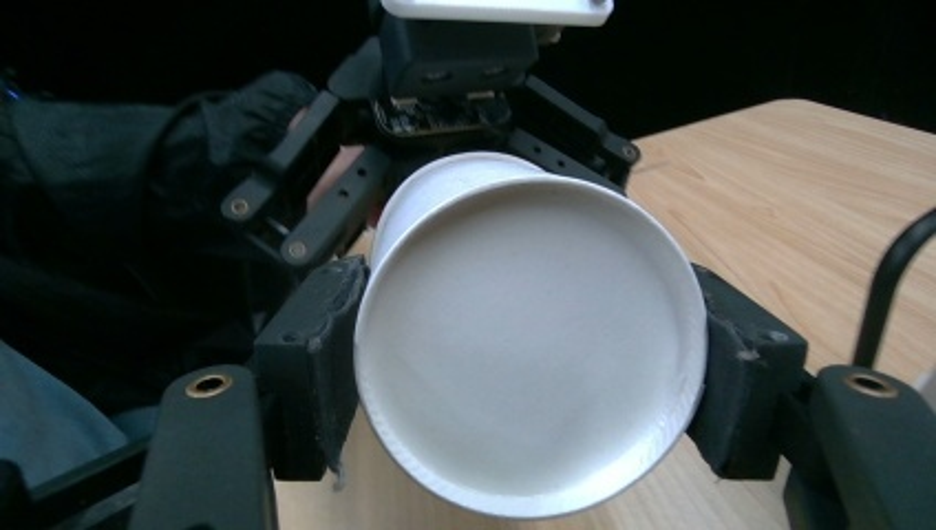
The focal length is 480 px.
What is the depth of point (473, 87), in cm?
17.9
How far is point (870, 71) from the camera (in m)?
1.158
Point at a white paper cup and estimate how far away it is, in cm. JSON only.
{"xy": [530, 347], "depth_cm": 8.0}
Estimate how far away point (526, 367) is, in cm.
8.0
